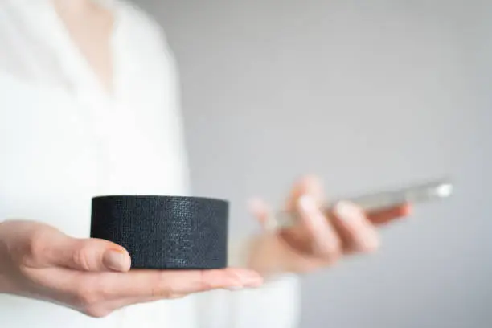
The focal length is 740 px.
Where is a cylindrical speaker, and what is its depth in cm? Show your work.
Pixel: (165, 229)
Edges: (91, 218), (226, 239)
Size in the image = sqrt((226 - 91)**2 + (239 - 218)**2) = 137 px
True size ~ 9.0 cm
Depth = focal length * true size / size in the image = 740 * 9.0 / 137 = 48.6 cm
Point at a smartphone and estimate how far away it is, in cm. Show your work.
Pixel: (388, 198)
Edges: (276, 219), (453, 186)
Size in the image = sqrt((453 - 276)**2 + (219 - 186)**2) = 180 px
True size ~ 12.6 cm
Depth = focal length * true size / size in the image = 740 * 12.6 / 180 = 51.8 cm
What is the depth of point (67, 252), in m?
0.427
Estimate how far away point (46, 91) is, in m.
0.594
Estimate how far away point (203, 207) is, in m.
0.504
